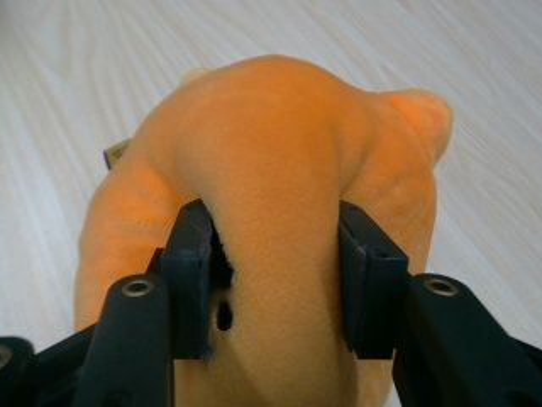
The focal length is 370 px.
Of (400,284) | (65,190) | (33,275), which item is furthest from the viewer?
(65,190)

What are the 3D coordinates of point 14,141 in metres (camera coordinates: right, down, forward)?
(-0.148, -0.036, 0.198)

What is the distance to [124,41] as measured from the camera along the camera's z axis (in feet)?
0.79

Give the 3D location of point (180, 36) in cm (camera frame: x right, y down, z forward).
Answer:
(-6.2, -11.5, 24.7)

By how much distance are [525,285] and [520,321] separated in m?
0.02

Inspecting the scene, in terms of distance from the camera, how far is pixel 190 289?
7.1cm

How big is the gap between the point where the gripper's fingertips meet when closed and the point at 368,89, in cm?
17.0

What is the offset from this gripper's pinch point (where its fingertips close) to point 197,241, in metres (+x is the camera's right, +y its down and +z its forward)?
(-0.014, 0.002, -0.037)

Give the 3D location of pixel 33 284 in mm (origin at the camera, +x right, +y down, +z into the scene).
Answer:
(-115, 39, 168)

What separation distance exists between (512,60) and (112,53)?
10.94 inches

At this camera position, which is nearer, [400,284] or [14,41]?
[400,284]

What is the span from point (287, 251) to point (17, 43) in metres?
0.26

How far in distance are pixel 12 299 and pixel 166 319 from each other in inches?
5.95

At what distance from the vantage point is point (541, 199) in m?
0.23

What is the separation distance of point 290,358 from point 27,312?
148mm

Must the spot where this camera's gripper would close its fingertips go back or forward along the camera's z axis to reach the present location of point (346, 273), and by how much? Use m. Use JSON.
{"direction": "back", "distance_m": 0.031}

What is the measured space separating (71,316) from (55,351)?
0.402 feet

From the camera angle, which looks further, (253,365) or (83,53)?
(83,53)

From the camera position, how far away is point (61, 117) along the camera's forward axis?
0.21 m

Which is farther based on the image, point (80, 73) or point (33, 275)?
point (80, 73)

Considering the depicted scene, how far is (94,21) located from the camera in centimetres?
24.4

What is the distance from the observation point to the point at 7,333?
15.8 centimetres

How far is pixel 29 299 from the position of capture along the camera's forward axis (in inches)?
6.48

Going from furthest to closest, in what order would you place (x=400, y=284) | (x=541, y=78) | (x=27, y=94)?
(x=541, y=78), (x=27, y=94), (x=400, y=284)

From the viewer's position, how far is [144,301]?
63mm

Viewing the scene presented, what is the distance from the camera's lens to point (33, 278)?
0.554ft

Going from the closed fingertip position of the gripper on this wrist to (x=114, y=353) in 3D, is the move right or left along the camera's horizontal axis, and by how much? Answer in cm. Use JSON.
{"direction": "left", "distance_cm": 2.1}
